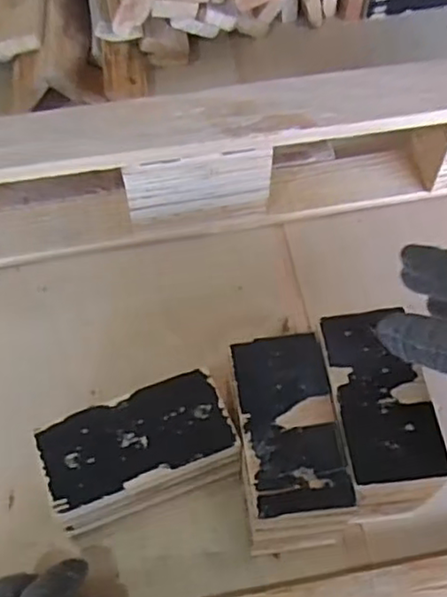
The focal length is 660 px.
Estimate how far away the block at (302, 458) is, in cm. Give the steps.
Edges: (278, 335), (307, 548)
True span ≈ 14.2 cm
Span in pixels = √((307 - 278)² + (548 - 335)²) = 215 px
Distance from the camera = focal length · true span / span in pixels = 660 · 14.2 / 215 = 43.6 cm
